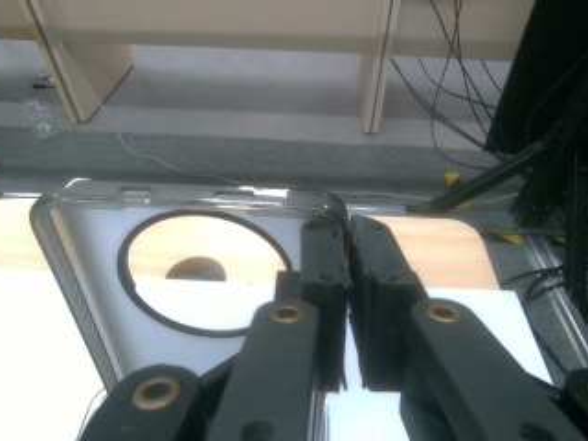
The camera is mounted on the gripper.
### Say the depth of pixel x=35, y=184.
About 139 centimeters

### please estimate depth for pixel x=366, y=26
About 136 centimeters

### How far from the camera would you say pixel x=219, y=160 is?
About 148 centimeters

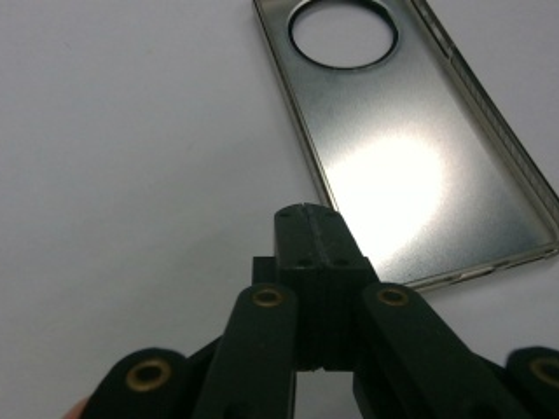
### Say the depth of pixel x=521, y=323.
About 13 centimeters

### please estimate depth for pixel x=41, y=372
About 12 centimeters

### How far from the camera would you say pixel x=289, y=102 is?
About 18 centimeters

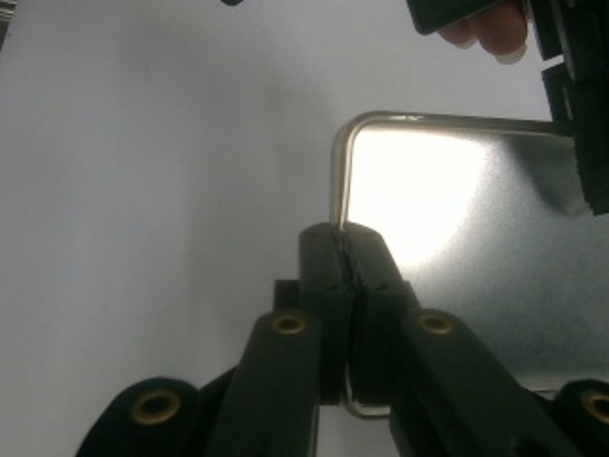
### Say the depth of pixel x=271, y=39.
About 26 centimeters

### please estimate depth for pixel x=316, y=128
About 23 centimeters

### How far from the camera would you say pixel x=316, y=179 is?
About 21 centimeters

